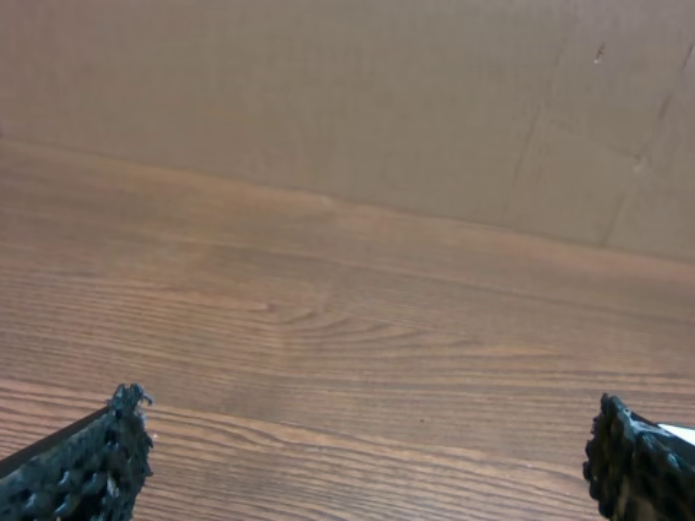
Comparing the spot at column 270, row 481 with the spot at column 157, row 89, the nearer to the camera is the spot at column 270, row 481.
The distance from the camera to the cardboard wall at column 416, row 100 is 563 mm.
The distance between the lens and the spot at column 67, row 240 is 451 mm.
